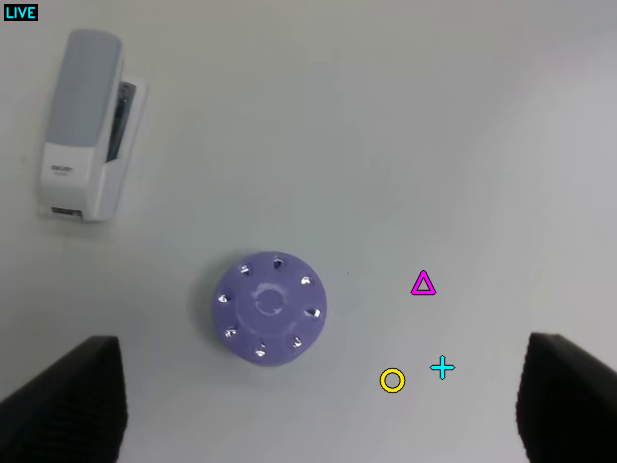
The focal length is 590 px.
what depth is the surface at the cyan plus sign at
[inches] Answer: 17.0 inches
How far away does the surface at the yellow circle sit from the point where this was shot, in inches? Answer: 16.8 inches
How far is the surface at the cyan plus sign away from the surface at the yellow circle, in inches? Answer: 1.5 inches
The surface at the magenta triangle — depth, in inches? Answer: 17.9 inches
